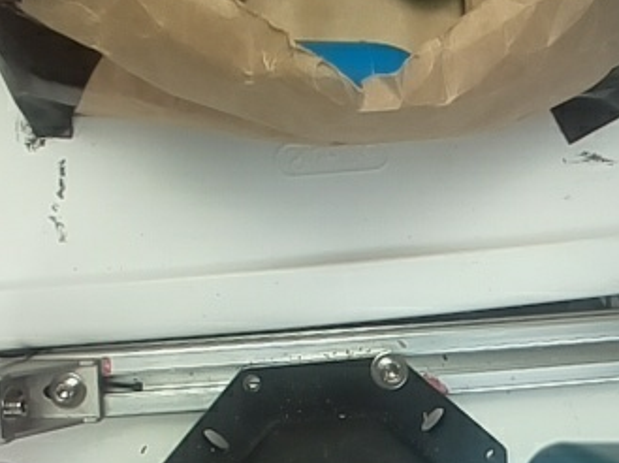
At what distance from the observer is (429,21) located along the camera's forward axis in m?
0.317

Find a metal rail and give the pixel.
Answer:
(595, 352)

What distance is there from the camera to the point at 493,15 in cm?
18.2

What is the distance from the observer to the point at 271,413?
0.308 m

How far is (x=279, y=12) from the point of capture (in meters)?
0.317

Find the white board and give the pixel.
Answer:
(256, 230)

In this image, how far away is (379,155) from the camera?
325 millimetres
